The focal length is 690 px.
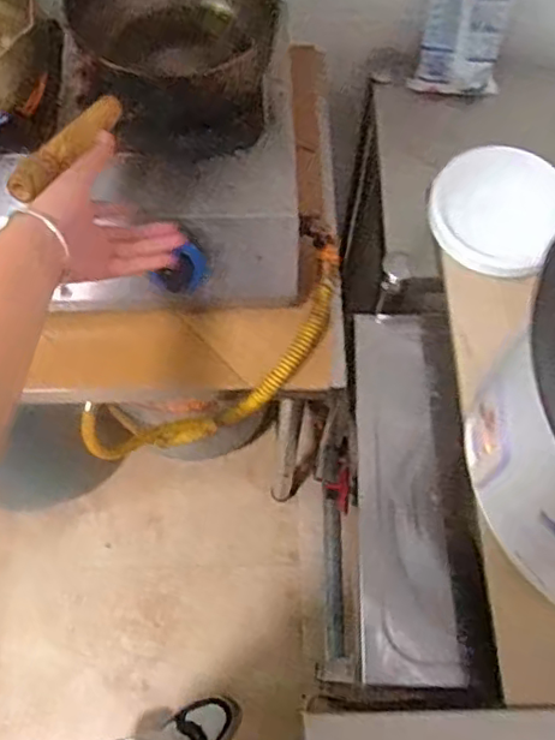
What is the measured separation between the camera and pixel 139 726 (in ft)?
4.099

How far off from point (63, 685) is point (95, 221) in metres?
1.045

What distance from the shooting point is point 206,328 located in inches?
31.95

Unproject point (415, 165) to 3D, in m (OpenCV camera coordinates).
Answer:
(0.188, -0.279, 0.963)

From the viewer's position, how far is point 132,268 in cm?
59.4

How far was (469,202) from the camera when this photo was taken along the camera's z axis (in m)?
0.799

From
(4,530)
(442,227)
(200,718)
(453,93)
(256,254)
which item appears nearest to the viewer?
(256,254)

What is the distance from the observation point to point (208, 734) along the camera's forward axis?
3.988 feet

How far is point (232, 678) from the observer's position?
1.308m

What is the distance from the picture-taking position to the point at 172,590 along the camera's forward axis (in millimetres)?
1389

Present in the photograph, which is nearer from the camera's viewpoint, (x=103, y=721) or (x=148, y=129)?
(x=148, y=129)

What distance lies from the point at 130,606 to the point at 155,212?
3.120 ft

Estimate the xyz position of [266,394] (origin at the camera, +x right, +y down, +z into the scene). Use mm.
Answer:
(-12, 27, 740)

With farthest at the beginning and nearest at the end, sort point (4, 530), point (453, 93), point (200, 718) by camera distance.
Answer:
point (4, 530), point (200, 718), point (453, 93)

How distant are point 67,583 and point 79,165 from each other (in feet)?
3.449

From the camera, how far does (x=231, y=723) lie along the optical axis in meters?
1.269

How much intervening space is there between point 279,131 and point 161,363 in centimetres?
29.3

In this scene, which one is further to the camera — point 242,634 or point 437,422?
point 242,634

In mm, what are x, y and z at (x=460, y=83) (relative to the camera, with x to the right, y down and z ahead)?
(235, -367, 911)

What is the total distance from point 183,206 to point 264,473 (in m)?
0.816

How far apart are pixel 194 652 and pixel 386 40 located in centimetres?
111.5

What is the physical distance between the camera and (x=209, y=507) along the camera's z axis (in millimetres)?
1425

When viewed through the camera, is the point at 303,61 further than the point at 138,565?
No
